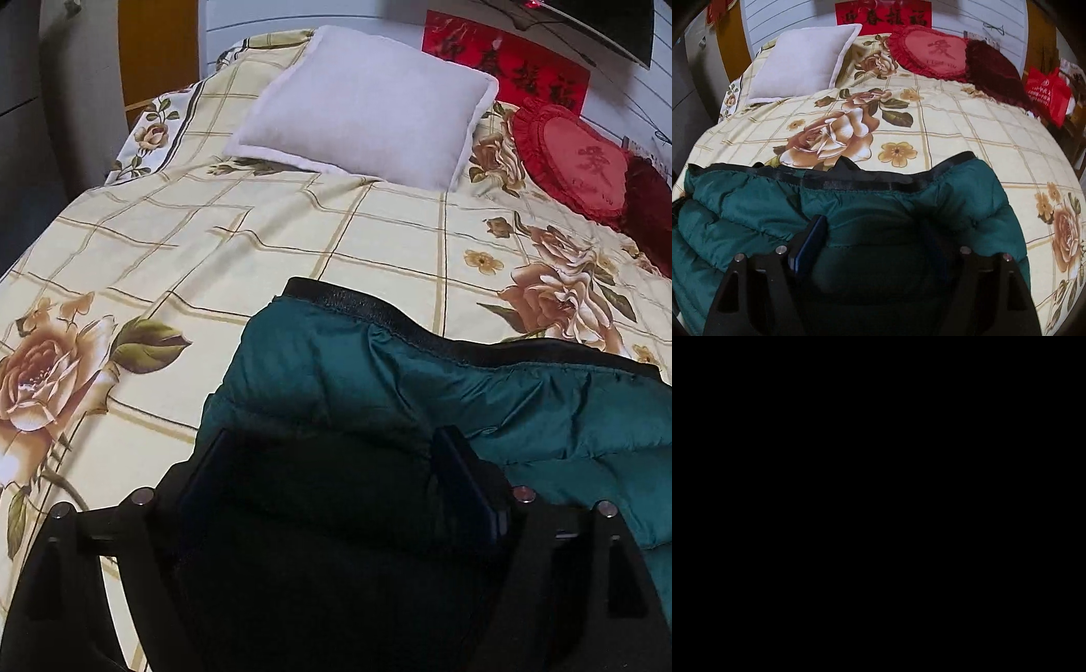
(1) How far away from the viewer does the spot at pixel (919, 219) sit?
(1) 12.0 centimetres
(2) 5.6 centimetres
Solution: 1
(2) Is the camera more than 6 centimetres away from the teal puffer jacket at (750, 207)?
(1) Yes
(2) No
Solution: 1
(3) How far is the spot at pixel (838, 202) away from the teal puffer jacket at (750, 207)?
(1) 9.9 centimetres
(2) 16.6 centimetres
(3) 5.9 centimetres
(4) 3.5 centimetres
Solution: 1
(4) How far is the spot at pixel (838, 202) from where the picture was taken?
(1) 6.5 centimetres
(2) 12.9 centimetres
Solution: 2
